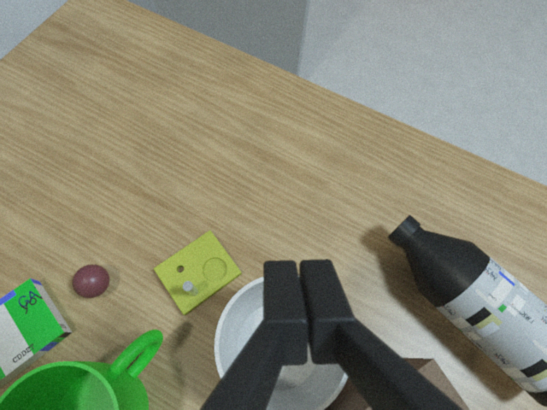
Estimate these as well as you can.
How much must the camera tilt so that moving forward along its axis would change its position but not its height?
67 deg
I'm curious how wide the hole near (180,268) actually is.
0.7cm
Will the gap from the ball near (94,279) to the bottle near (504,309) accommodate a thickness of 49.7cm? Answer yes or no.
no
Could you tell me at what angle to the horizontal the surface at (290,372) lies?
0 deg
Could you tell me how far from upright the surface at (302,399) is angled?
7 deg
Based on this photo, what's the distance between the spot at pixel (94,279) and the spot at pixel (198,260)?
9.1cm
